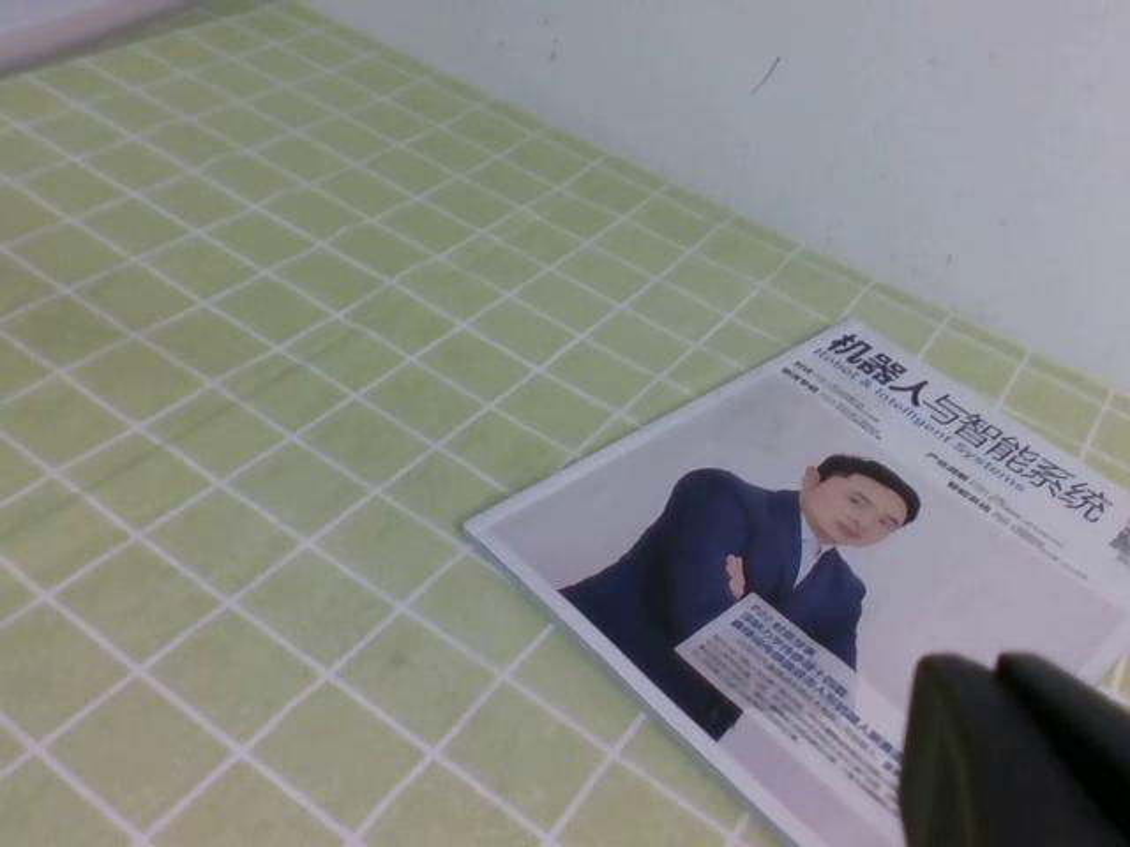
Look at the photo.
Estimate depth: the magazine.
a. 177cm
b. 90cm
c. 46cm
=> c. 46cm
